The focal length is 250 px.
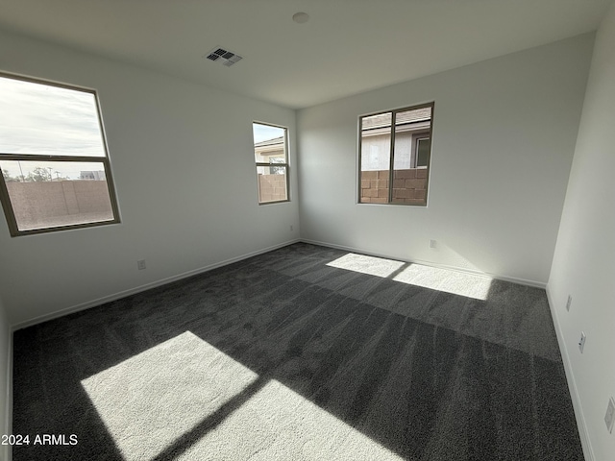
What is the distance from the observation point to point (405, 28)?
2.25m

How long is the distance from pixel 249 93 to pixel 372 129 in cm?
210

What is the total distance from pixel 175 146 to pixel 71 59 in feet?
3.86

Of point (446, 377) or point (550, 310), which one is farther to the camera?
point (550, 310)

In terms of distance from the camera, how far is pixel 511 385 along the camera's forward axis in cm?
164

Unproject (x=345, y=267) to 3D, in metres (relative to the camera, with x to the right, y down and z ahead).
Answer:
(0.59, 0.58, 3.86)

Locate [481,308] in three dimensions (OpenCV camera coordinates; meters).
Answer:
(1.81, 0.81, 2.58)

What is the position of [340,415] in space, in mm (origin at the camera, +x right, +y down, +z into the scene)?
(196, 1093, 1466)

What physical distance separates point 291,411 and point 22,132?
3371 mm

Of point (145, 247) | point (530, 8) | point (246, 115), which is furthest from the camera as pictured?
point (246, 115)

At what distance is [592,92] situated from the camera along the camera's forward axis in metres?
2.22

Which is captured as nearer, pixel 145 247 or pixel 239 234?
pixel 145 247

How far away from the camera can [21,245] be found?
237 centimetres

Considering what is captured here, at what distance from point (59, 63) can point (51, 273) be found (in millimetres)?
2073

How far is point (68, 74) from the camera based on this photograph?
2461 millimetres

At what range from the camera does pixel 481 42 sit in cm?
254

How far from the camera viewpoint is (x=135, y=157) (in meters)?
2.96

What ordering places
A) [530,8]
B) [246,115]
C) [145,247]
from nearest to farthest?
[530,8]
[145,247]
[246,115]

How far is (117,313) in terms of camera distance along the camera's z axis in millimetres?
2658

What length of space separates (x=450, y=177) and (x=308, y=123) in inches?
106

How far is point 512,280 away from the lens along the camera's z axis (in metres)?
3.15

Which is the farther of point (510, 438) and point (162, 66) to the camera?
point (162, 66)

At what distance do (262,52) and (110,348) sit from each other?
316cm
